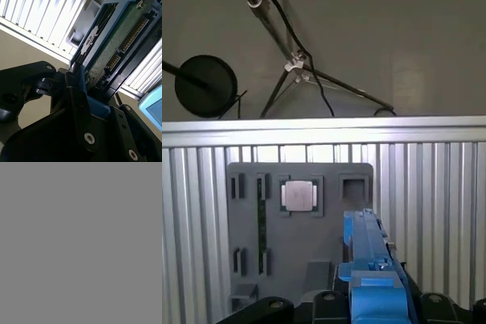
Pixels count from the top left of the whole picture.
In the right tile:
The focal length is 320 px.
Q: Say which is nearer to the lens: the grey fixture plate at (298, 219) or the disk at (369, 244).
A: The disk, it seems.
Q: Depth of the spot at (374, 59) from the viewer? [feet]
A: 4.1 feet or so.
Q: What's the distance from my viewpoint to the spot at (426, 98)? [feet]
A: Close to 4.1 feet.
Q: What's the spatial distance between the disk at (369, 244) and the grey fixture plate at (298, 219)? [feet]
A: approx 1.0 feet
